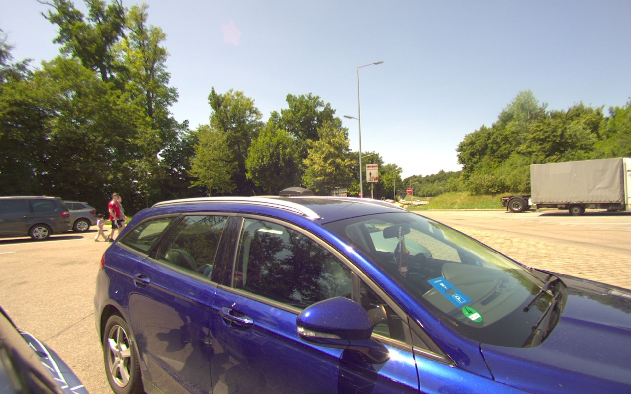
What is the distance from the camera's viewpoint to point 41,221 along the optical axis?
41.6 ft

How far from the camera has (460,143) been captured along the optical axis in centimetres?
4931

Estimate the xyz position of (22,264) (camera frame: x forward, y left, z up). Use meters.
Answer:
(7.95, 6.98, -1.61)

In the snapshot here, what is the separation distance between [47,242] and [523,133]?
169 ft

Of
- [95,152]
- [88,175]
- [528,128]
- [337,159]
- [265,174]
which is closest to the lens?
[337,159]

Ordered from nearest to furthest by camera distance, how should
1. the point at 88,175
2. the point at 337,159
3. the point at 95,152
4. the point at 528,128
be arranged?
the point at 337,159, the point at 88,175, the point at 95,152, the point at 528,128

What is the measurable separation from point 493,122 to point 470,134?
3566mm

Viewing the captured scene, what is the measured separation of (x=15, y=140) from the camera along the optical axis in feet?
71.5

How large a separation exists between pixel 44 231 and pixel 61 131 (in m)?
12.9

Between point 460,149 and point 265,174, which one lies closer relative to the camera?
point 265,174

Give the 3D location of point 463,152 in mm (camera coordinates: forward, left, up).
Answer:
(49879, -23211, 6458)

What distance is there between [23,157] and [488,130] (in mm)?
54176

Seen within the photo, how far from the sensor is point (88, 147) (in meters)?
25.5

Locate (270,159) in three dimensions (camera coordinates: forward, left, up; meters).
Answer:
(34.73, 4.24, 3.79)

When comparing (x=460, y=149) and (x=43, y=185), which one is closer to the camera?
(x=43, y=185)

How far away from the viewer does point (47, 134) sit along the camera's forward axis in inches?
1048

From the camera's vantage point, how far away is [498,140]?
44.9 m

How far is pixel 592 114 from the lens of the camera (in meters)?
38.2

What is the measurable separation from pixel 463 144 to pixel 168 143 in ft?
135

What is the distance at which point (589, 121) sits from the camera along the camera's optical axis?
38.4m

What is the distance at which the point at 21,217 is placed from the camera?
1231 centimetres

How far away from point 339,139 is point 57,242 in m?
17.8

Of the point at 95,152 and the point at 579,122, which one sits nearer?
the point at 95,152
